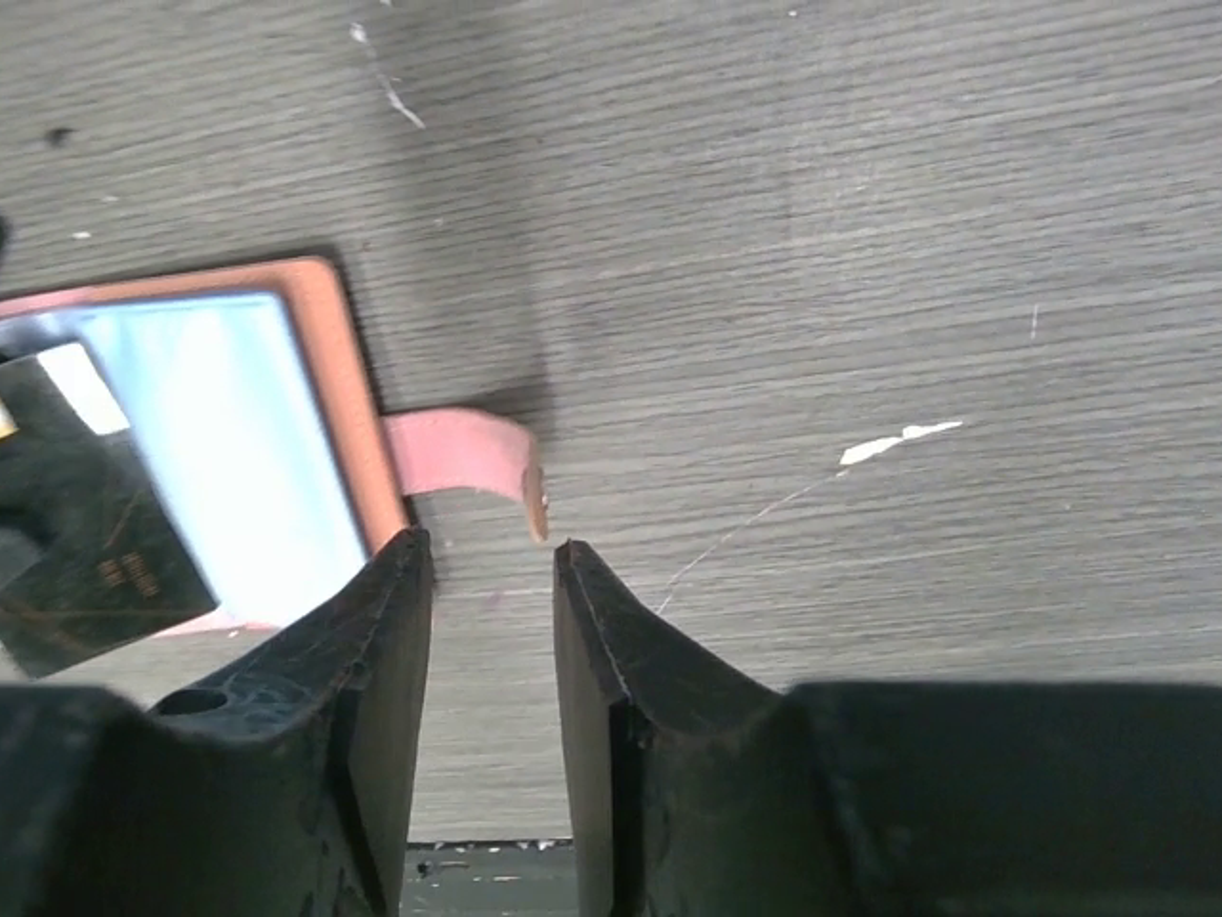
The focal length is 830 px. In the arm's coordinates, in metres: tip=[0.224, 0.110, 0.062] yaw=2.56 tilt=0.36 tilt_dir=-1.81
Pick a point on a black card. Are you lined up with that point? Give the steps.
Black card: pixel (10, 438)
Where the gripper would land: (521, 418)
Gap right in the image ≈ -0.118 m
Gap up in the image ≈ -0.004 m
Image right, in the arm's axes = (cos(yaw), sin(yaw)) = (cos(2.56), sin(2.56)) = (-0.836, 0.549)
Image up, in the arm's axes = (-sin(yaw), cos(yaw)) = (-0.549, -0.836)
Move = gap right × image right + gap up × image up = -0.118 × (-0.836, 0.549) + (-0.004) × (-0.549, -0.836) = (0.101, -0.061) m
New position = tip + move = (0.224, 0.110) + (0.101, -0.061) = (0.325, 0.049) m
Distance to move = √(0.101² + (-0.061)²) = 0.118 m
Lined up (within 0.02 m)? 0.118 ≥ 0.02, so no
